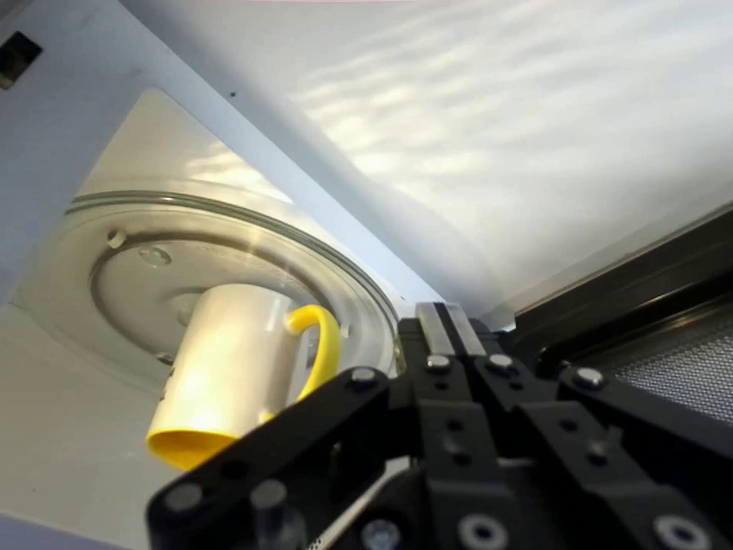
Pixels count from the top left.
Give me the range from the camera to the white mug seen at (229, 359). Report lengths in cm. Round it.
31 centimetres.

how far behind point (469, 445), depth-wise, is point (62, 457) (cm)? Round it.
32 centimetres.

Who's closer to the camera, point (303, 66) or point (366, 518)?
Point (366, 518).

please estimate depth for point (205, 351)
Report lengths in cm. Round it.
32 centimetres.

Depth comparison between point (176, 72) and point (257, 283): which is farther?
Point (257, 283).

